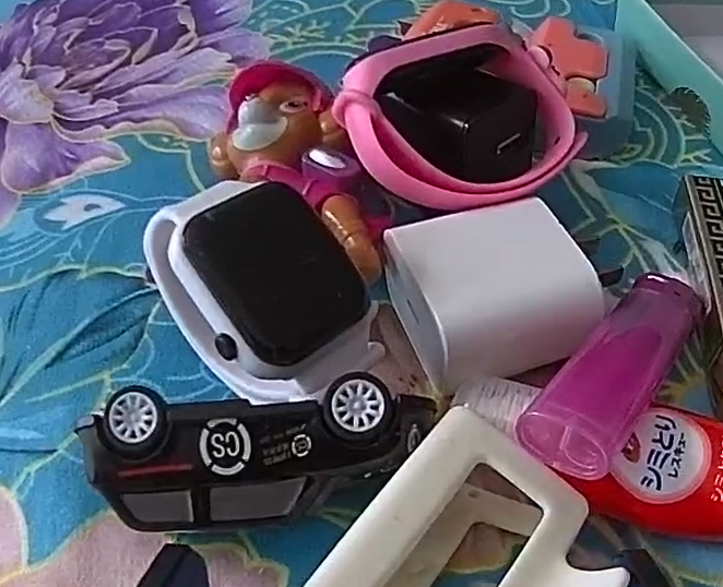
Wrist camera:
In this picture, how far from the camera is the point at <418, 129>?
0.178 meters
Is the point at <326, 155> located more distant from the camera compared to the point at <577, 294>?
yes
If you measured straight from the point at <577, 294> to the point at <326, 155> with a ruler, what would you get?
0.076 meters
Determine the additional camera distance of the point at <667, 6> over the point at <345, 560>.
0.156 meters
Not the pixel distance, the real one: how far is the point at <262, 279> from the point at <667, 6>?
0.241 meters
